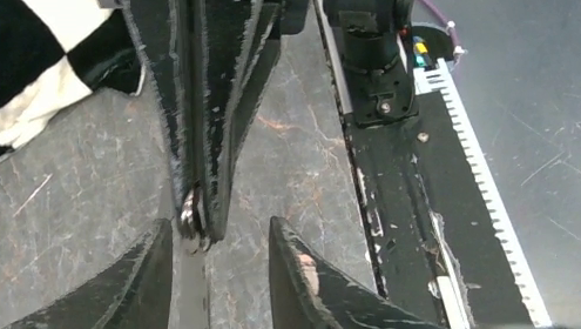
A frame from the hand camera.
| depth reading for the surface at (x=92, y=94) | 685 mm |
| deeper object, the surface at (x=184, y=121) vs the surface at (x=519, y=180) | The surface at (x=519, y=180) |
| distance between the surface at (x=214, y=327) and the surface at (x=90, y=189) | 238 mm |
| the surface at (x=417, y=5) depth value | 692 mm |
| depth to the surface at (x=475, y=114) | 582 mm |
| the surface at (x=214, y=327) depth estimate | 484 mm |
